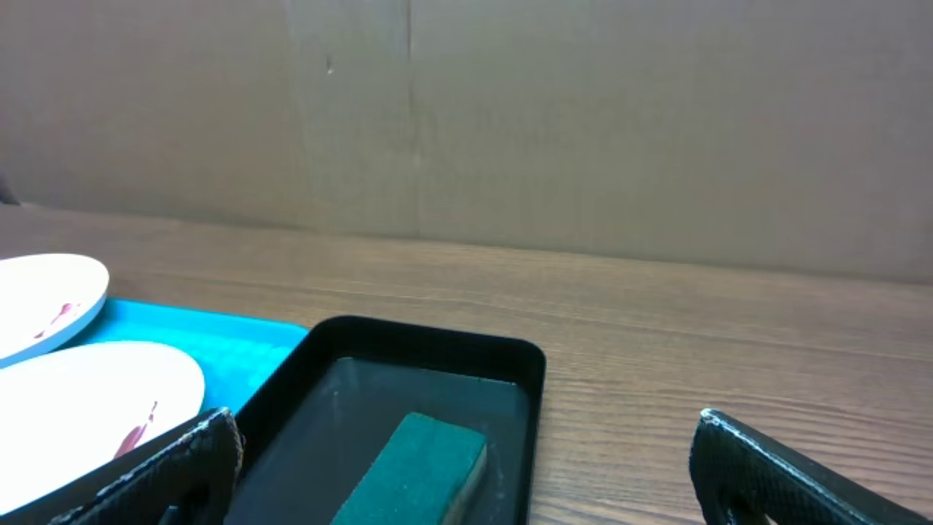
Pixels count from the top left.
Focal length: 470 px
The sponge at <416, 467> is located 7.8 inches from the end effector's fingertips.
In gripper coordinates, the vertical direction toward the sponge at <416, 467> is down.
